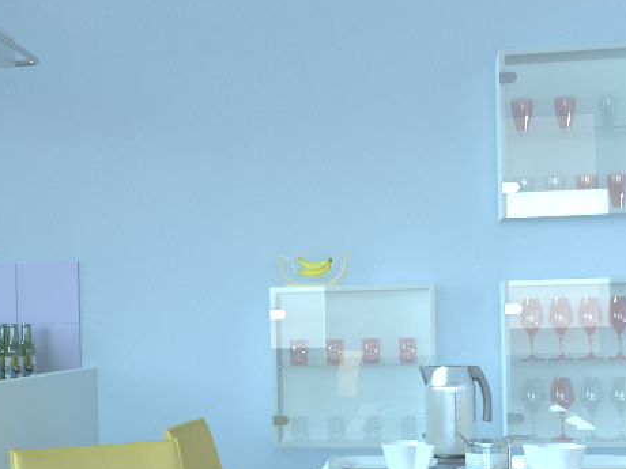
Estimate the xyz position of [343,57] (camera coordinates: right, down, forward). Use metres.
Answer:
(0.08, -0.51, 3.56)

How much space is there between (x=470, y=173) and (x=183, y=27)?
940mm

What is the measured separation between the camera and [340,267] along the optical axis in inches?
138

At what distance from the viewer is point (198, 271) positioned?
355 centimetres

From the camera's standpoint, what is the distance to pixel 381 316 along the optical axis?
3339mm

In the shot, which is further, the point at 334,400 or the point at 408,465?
the point at 334,400

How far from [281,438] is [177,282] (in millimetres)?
572

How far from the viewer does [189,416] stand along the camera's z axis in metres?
3.52

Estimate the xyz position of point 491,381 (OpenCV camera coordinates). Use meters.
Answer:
(0.50, 0.42, 3.46)

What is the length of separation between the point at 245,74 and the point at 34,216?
0.76m

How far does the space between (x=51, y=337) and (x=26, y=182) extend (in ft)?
1.57

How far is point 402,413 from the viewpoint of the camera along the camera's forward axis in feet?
10.9

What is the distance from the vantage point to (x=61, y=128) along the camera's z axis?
3.61 metres

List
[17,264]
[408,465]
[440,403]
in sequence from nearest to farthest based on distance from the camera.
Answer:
[408,465]
[440,403]
[17,264]

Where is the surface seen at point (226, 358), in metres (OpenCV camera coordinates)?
(-0.25, 0.36, 3.53)

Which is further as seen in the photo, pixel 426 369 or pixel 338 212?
pixel 338 212

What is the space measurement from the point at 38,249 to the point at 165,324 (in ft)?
1.48

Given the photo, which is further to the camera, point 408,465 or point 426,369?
point 426,369

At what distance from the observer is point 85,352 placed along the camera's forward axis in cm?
356

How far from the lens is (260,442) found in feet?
11.5

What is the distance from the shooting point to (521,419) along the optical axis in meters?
3.28

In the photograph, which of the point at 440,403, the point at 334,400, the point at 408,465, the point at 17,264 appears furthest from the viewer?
the point at 17,264

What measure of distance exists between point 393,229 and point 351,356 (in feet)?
1.35
